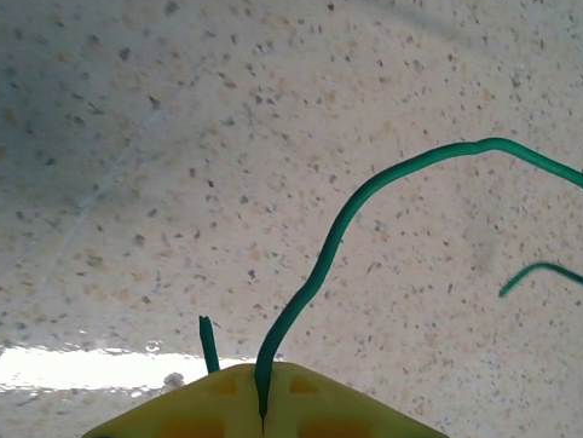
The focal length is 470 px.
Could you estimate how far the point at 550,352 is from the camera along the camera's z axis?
265 mm

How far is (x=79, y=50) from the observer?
121 mm

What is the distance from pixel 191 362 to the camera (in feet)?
0.515

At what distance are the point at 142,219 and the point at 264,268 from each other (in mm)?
46

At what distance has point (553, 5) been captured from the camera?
20.7 centimetres

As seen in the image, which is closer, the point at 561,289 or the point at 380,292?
the point at 380,292

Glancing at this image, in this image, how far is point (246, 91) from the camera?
0.146 metres

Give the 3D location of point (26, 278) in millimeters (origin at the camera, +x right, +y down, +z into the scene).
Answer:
(-74, 17, 126)

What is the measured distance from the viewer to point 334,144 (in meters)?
0.167

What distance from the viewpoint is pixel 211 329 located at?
157mm

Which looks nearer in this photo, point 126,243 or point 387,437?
point 387,437

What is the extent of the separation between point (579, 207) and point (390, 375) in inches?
5.30

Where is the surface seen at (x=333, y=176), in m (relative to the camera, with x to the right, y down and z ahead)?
(0.015, -0.015, 0.170)

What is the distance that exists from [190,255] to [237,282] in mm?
20

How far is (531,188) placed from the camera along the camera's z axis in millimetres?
226

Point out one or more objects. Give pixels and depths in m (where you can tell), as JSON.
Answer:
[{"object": "short green stub", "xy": [208, 343], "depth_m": 0.156}, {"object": "cable", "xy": [356, 199]}]

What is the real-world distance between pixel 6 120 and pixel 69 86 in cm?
1.8

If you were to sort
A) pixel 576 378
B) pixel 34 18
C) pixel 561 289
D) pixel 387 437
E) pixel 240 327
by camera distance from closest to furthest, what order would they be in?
pixel 387 437 → pixel 34 18 → pixel 240 327 → pixel 561 289 → pixel 576 378
